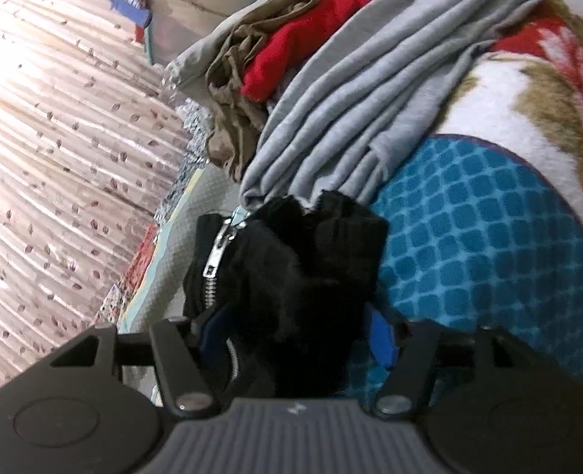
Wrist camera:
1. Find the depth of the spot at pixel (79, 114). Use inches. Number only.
50.0
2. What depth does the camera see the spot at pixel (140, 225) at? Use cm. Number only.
144.0
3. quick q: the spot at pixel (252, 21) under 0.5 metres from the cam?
Yes.
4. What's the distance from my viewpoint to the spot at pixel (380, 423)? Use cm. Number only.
5.3
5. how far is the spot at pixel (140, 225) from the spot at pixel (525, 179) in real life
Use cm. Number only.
153.3
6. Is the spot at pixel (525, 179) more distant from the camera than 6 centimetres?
Yes.
